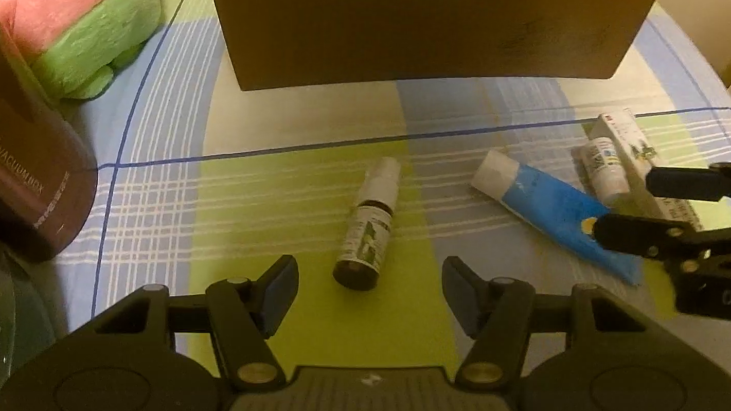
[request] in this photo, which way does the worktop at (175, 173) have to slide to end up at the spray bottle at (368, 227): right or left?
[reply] Right
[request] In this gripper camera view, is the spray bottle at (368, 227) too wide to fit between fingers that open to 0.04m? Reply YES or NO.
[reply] NO
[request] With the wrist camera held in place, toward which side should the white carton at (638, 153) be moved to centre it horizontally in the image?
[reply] Left
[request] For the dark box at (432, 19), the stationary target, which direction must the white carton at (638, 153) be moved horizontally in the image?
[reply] Left
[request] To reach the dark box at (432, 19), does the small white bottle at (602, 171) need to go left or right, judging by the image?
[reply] Left
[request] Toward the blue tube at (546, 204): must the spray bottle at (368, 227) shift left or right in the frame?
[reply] Right
